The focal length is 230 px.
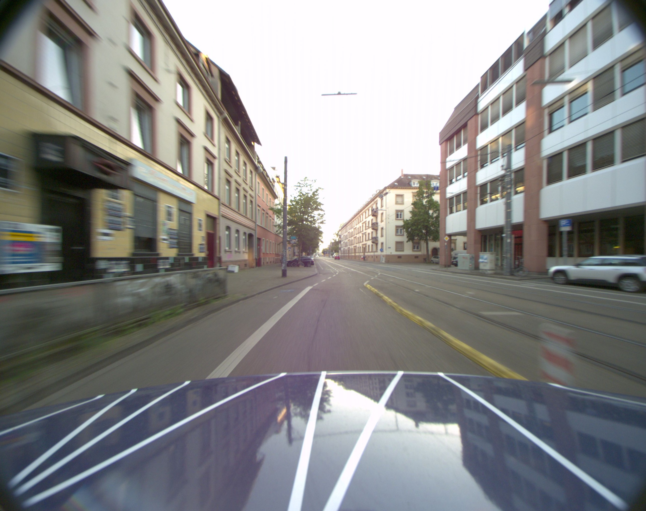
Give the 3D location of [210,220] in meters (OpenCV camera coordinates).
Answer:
(-7.33, -2.39, 14.59)

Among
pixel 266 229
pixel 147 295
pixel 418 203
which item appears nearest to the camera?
pixel 147 295

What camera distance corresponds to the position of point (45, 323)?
3.01m

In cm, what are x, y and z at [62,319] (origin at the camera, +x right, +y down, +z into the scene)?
(-370, 87, 322)

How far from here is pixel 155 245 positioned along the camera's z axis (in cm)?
927

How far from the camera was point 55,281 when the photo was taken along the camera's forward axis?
5.80 meters

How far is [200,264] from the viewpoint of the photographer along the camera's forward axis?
12767mm

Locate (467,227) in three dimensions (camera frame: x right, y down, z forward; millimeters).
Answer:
(14190, -2995, 22494)

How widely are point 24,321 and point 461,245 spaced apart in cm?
5456

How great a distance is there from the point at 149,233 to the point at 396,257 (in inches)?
1679

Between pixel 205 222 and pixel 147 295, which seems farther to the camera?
pixel 205 222

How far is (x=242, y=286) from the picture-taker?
11.1 meters

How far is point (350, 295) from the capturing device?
359 inches

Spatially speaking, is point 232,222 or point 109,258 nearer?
point 109,258

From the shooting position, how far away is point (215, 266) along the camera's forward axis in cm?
1516

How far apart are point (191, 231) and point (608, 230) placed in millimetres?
25765

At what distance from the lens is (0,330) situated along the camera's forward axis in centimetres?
258

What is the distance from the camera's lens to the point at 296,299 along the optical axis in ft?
28.3

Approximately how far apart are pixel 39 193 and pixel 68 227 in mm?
1060

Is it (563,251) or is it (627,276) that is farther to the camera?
(563,251)

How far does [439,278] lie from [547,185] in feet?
30.6

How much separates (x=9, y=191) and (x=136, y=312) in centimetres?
385

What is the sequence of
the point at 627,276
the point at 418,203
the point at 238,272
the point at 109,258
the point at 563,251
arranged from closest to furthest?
the point at 109,258 → the point at 627,276 → the point at 238,272 → the point at 563,251 → the point at 418,203
